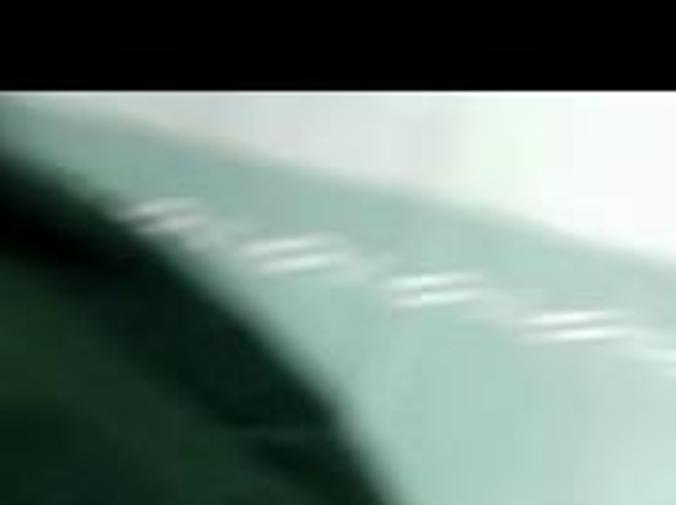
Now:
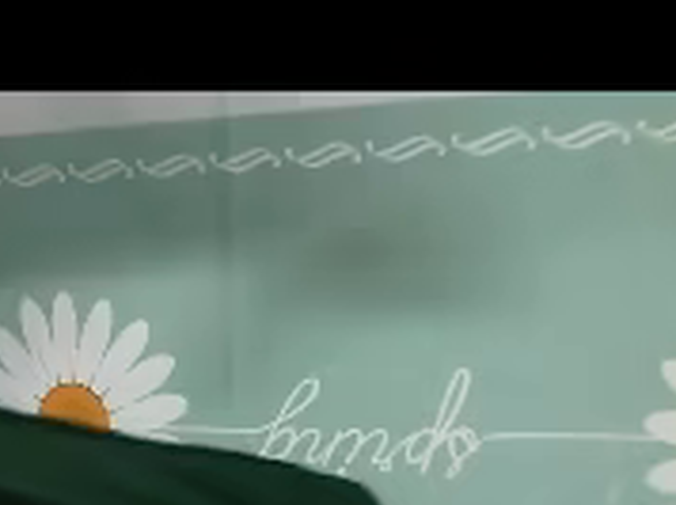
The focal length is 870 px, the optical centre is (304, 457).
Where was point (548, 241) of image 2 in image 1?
out of view
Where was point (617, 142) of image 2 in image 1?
out of view
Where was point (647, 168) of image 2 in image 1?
out of view
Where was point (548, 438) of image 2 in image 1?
out of view
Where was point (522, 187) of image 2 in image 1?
out of view
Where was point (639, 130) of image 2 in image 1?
out of view
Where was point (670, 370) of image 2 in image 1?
out of view
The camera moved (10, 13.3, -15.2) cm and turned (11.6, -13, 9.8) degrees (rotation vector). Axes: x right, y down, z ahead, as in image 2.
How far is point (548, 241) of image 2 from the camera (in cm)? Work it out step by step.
Match in image 1: out of view, so can't triangulate
Depth by eye ≈ 34.6 cm
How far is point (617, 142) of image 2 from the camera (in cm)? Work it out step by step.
Match in image 1: out of view, so can't triangulate
Depth by eye ≈ 33.3 cm
